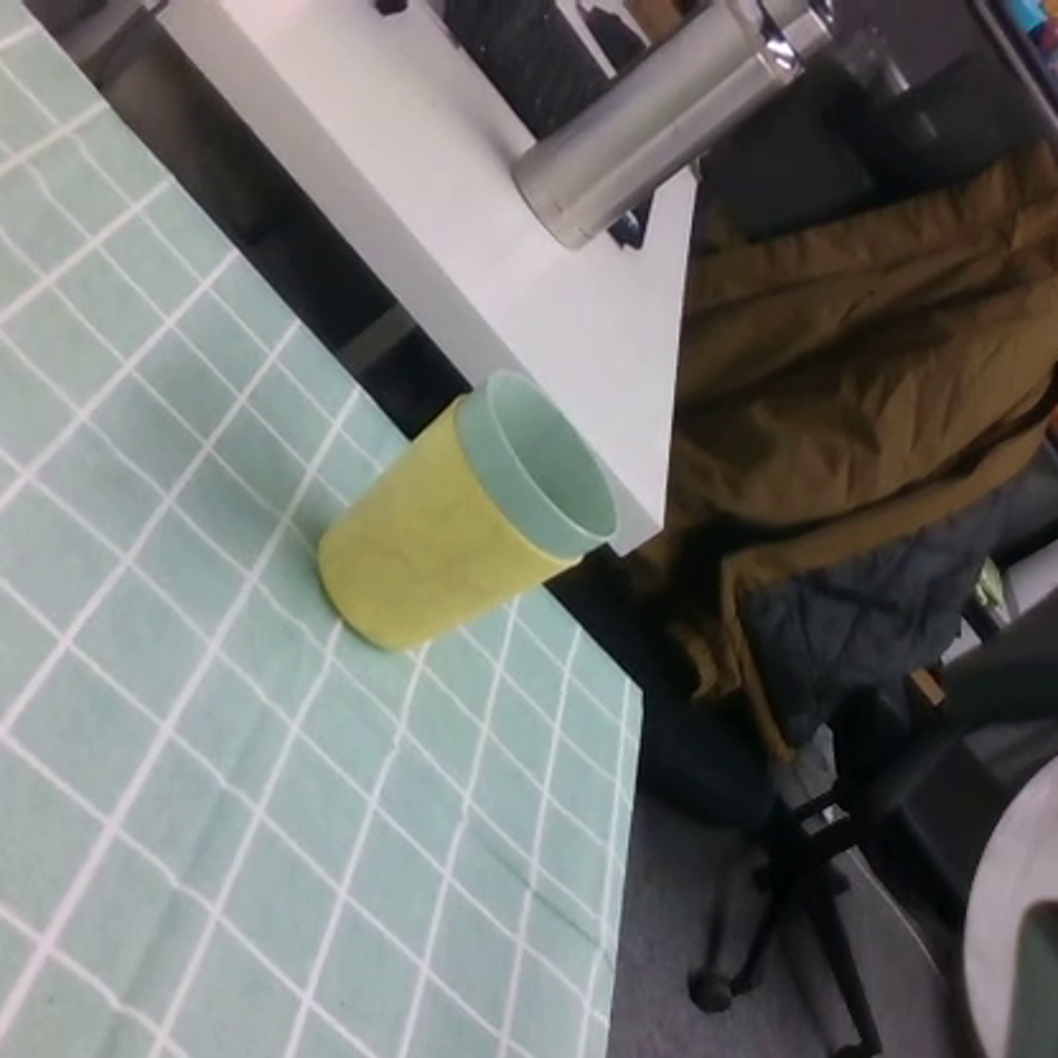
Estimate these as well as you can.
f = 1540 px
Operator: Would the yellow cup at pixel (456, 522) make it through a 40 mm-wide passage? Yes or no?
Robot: no
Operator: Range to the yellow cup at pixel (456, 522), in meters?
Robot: 0.551 m
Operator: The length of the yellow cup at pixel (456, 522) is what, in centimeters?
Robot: 11.7 cm
